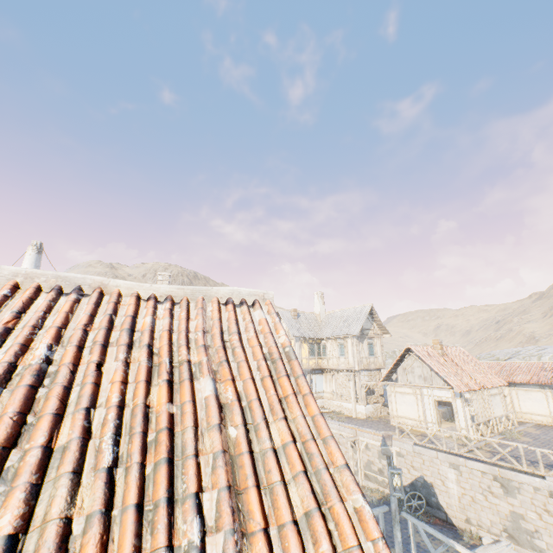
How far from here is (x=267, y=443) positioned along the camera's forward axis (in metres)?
2.07

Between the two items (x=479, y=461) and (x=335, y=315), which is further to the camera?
(x=335, y=315)

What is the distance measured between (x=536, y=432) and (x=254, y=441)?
26.4 meters

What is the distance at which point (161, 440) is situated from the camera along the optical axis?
1878 mm

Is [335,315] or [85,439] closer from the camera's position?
[85,439]

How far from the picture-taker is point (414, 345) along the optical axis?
2075 centimetres

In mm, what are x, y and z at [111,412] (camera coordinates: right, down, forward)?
(-1161, 955, 1939)

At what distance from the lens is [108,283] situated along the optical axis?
3168 mm

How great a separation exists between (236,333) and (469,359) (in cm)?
2630

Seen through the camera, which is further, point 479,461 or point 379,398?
point 379,398

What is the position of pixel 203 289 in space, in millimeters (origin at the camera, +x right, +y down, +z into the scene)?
(-948, 163, 3592)

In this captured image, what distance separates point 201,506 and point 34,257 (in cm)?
2098

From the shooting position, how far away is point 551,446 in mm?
16125

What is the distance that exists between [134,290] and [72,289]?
60 cm

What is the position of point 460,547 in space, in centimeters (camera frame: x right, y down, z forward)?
(398, 584, 596)

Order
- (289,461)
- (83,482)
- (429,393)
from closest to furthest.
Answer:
(83,482) → (289,461) → (429,393)

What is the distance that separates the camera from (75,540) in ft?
4.57

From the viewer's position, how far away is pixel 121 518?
1.50 metres

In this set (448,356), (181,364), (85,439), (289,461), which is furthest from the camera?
(448,356)

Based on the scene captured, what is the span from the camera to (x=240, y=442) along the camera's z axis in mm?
2031

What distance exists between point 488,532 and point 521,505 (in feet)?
7.39

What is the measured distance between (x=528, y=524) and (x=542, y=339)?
86.1 metres

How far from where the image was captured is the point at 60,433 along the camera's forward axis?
1.80m
